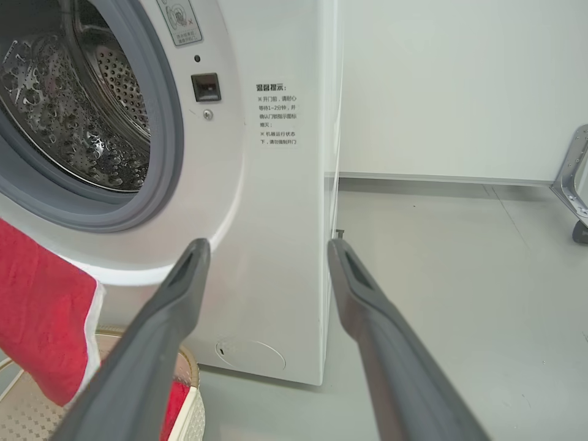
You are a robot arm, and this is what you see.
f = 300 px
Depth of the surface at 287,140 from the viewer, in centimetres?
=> 22.7 cm.
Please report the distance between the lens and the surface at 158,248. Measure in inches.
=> 13.8 in.
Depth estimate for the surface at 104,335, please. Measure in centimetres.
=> 40.9 cm.
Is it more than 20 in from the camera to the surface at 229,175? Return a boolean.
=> False
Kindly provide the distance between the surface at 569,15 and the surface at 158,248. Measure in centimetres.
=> 86.2 cm.
